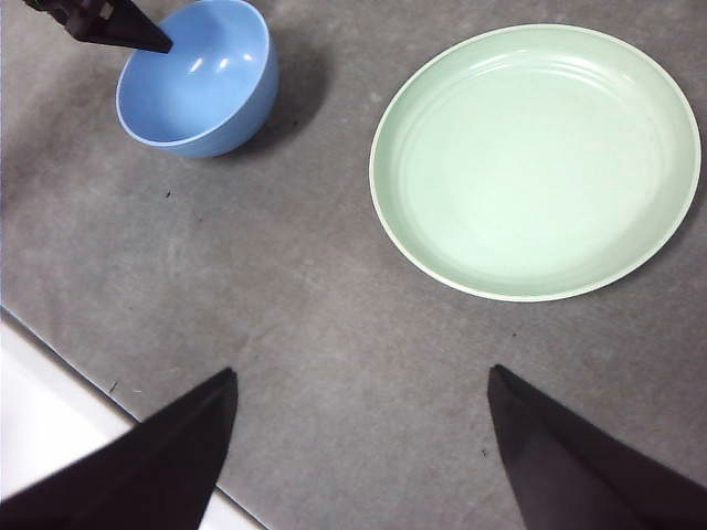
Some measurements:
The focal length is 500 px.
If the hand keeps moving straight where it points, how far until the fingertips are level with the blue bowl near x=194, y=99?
34.2 cm.
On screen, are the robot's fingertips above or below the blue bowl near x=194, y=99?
Below.
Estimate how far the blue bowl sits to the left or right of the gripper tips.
Left 14.2 cm.
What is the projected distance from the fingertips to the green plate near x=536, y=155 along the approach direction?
23.9 cm.
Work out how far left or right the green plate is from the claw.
Right 11.8 cm.
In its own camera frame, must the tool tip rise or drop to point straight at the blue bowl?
Up.
